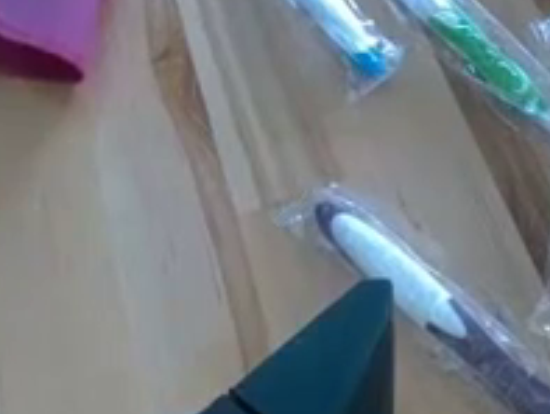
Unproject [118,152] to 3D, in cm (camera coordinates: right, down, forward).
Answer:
(-5.6, -2.1, 34.7)

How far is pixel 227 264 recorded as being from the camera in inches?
12.34

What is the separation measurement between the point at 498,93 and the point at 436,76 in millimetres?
25

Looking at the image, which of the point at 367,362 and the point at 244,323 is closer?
the point at 367,362

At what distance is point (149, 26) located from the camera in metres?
0.374

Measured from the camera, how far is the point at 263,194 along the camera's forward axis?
0.322 metres

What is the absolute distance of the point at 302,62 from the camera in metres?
0.346

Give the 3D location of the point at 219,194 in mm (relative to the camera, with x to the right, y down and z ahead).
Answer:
(-18, -5, 327)

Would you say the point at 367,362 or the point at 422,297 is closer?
the point at 367,362

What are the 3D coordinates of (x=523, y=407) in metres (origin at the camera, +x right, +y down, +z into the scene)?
(0.073, 0.059, 0.261)

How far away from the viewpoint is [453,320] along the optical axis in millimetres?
276

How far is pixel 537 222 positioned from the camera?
290mm

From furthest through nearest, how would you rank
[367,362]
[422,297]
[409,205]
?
[409,205] → [422,297] → [367,362]

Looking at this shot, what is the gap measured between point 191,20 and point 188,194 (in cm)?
8.1

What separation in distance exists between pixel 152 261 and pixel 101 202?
3.3 centimetres

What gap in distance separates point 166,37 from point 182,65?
0.057 feet

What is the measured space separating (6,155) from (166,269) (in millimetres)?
86

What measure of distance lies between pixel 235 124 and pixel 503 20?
0.108m

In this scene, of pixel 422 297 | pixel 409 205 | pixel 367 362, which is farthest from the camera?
pixel 409 205

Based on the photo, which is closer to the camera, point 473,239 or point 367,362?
point 367,362

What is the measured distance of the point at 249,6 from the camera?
366 millimetres

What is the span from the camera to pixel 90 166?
0.347m

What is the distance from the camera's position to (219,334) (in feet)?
0.990
